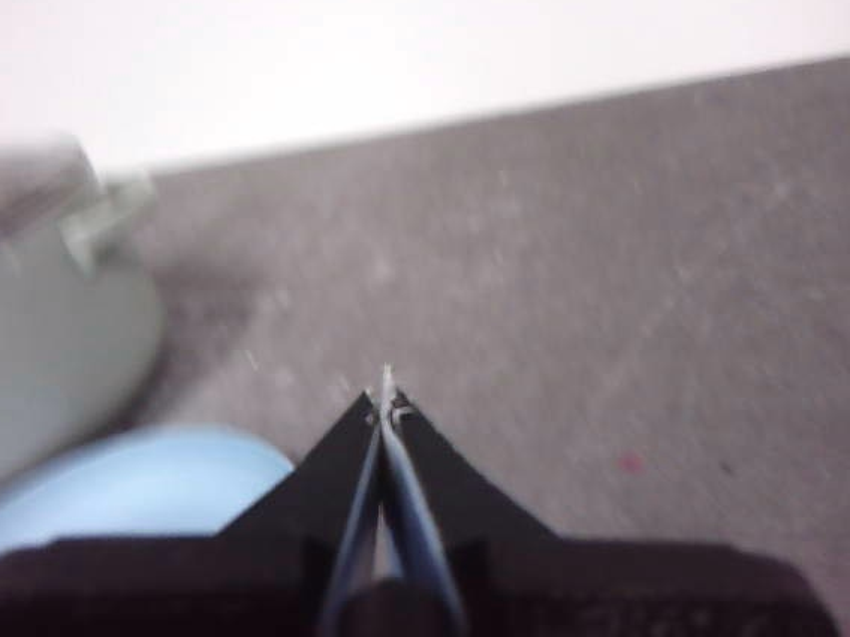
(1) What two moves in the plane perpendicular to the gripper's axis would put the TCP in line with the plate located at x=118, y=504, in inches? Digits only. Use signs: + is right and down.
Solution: (-5.0, 5.9)
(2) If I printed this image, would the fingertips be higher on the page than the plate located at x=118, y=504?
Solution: yes
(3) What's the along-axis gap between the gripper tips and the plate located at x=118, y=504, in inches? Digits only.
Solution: 5.9
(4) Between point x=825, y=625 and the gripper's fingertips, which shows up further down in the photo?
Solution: point x=825, y=625
